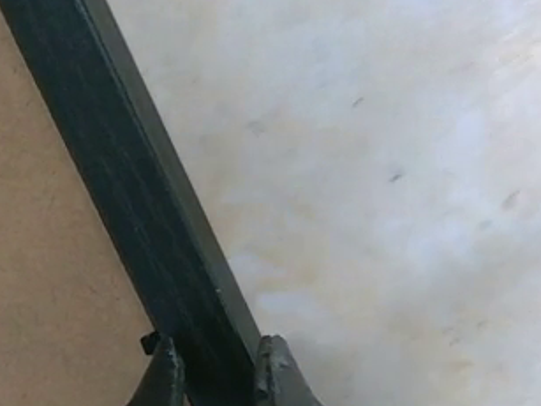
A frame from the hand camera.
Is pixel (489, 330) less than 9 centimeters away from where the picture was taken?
no

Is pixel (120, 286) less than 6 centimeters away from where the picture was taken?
no

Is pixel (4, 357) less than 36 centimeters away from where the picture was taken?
yes

